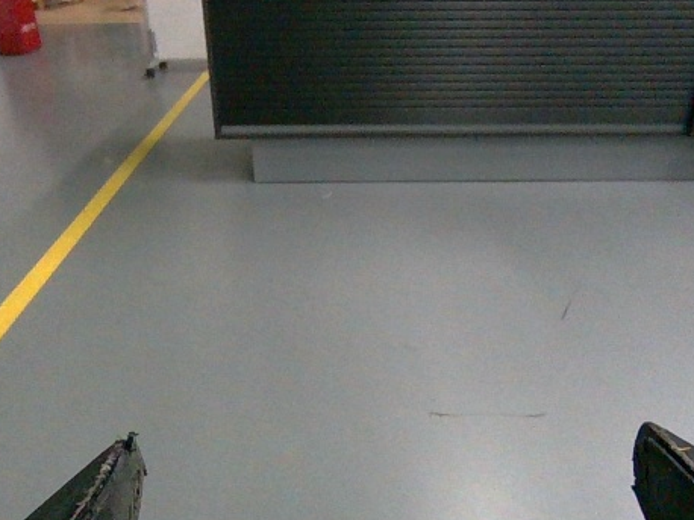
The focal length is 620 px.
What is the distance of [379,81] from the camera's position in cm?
161.3

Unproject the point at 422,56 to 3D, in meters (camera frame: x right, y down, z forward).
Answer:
(0.189, -0.514, 1.592)

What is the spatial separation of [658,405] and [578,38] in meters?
1.016

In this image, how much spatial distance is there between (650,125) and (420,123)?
62.6 cm

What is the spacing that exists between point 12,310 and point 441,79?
1151mm

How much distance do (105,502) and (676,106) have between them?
1.890 metres

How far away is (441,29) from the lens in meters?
1.567

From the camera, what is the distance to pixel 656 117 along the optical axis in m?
1.686

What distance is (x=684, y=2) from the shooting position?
61.75 inches

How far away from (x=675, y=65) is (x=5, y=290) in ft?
5.579

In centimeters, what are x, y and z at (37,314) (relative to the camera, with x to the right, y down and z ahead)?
(-60.0, 10.6, 115.7)

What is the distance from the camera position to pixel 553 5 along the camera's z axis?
155.6cm

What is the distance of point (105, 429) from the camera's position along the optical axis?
0.890m

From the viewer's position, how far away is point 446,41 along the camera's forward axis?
5.184ft

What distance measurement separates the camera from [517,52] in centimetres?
159.9

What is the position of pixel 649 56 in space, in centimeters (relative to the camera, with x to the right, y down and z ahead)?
(77.5, -52.0, 162.0)

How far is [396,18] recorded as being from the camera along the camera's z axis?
5.095 ft

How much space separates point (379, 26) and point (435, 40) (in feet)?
0.477
